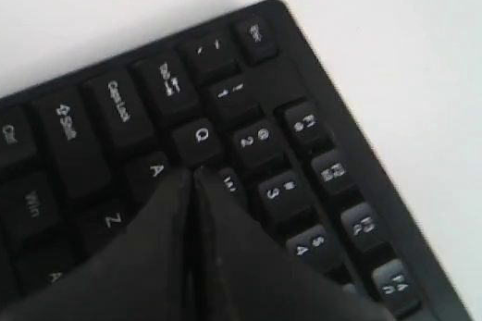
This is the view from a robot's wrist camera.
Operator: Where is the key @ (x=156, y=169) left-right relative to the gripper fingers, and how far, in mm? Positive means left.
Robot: 11
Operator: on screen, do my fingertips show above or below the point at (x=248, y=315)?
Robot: above
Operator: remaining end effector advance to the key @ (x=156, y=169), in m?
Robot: 0.033
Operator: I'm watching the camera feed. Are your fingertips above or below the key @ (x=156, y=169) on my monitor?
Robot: below
